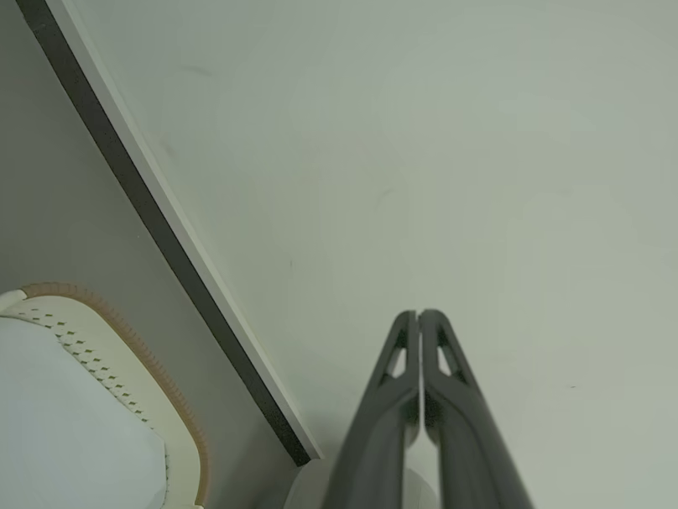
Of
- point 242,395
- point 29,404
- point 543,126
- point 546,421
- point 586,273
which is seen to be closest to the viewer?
point 29,404

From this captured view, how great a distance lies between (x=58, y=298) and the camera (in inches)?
16.03

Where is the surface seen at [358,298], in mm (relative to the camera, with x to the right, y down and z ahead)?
(33, 72, 666)

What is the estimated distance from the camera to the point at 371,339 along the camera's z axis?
0.697 metres

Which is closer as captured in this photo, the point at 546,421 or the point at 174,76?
the point at 174,76

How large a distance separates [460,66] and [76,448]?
0.588 meters

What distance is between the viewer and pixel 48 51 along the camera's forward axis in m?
0.602

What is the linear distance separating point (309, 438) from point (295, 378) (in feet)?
0.527

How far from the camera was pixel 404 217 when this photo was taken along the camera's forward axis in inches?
22.96

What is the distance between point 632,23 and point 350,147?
0.353 m

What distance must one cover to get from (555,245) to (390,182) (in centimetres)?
24.9

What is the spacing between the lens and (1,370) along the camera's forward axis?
40.6cm

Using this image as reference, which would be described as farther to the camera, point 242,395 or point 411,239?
point 242,395

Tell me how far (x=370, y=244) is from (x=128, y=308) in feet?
1.171

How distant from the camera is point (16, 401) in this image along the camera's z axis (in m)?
0.412

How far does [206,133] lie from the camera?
0.603 m

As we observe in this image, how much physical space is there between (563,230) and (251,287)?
494mm

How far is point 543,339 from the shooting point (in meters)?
0.612

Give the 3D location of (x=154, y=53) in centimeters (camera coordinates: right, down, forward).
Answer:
(-22.7, -25.0, 57.1)

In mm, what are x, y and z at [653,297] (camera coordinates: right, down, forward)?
(464, 61, 534)

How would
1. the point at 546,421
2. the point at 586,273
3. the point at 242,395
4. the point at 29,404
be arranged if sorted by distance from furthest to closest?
the point at 242,395 > the point at 546,421 > the point at 586,273 > the point at 29,404

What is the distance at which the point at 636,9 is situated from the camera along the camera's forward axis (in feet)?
1.329
